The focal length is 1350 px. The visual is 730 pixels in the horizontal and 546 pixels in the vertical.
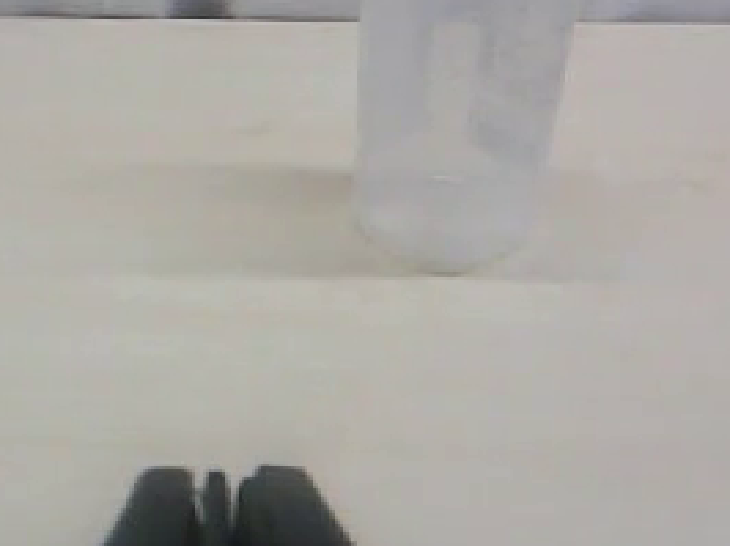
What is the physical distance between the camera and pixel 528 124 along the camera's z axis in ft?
1.551

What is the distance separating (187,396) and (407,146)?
0.119 meters

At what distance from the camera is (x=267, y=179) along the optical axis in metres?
0.547

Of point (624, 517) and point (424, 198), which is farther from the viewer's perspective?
point (424, 198)

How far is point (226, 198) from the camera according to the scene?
0.533 m

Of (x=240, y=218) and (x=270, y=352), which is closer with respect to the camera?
(x=270, y=352)

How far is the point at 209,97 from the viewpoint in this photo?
1.981 ft

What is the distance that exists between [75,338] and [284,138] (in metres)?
0.161

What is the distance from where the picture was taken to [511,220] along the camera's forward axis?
496mm

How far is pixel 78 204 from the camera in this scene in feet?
1.717

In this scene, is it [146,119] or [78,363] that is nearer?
[78,363]

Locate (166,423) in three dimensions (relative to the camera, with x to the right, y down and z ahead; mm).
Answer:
(-62, 47, 417)

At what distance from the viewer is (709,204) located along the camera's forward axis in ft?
1.799

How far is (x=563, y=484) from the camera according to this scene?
40.7 cm

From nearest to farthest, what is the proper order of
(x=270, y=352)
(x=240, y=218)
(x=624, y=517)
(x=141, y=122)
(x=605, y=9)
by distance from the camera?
1. (x=624, y=517)
2. (x=270, y=352)
3. (x=240, y=218)
4. (x=141, y=122)
5. (x=605, y=9)

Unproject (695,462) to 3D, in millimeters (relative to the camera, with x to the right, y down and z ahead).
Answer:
(99, 57, 419)

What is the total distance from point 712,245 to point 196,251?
0.194 meters

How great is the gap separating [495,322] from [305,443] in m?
0.093

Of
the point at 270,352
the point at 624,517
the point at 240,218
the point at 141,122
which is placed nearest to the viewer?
the point at 624,517

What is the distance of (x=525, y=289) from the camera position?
0.492 meters

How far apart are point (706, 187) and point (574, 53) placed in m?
0.129

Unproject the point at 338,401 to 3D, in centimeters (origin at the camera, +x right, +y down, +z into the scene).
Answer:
(-0.8, 4.1, 43.2)

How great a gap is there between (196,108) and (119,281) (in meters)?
0.139
